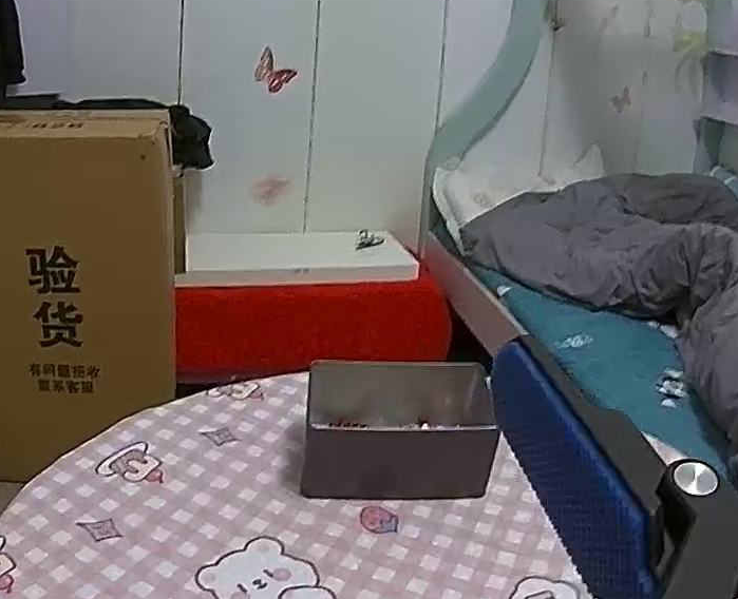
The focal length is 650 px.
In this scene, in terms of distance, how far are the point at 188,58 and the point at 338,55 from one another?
44.6 centimetres

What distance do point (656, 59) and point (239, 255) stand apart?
162.3 centimetres

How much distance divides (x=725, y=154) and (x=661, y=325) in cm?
122.3

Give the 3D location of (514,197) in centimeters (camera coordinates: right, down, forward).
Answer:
(44.1, -28.8, 191.0)

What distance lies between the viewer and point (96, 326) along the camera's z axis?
124.6cm

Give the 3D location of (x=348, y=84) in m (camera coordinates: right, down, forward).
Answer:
(-0.051, -0.638, 1.880)

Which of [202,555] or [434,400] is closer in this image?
[202,555]

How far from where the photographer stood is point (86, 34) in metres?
1.61

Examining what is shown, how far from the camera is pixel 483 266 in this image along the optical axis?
1748 millimetres

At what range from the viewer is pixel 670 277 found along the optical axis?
138.0cm

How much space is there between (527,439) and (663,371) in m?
1.29

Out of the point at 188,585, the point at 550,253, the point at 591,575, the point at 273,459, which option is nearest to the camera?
the point at 591,575

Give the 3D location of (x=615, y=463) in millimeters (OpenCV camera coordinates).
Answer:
(35, 24, 85)

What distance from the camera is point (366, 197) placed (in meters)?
2.04

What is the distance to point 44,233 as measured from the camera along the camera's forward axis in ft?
3.72

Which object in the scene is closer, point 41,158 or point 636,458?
point 636,458

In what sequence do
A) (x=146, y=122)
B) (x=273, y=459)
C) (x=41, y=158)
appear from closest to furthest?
(x=273, y=459) → (x=41, y=158) → (x=146, y=122)

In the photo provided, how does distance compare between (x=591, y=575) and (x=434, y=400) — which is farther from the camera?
(x=434, y=400)

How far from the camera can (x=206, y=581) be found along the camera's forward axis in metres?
0.39

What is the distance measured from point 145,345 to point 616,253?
3.641 feet

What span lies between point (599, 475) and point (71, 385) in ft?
4.52

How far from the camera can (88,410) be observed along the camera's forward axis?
4.330ft

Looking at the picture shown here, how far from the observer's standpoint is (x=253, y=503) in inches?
18.45
